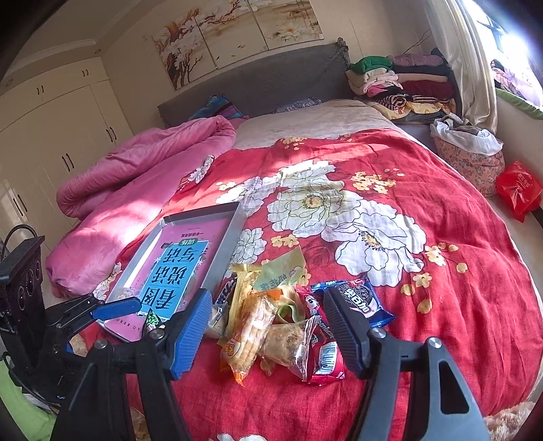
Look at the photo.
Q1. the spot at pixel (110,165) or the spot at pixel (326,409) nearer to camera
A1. the spot at pixel (326,409)

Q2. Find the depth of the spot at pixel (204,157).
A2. 31 in

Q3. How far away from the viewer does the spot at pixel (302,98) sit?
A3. 64 in

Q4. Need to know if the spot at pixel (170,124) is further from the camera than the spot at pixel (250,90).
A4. yes

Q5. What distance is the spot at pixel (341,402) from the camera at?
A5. 5 in

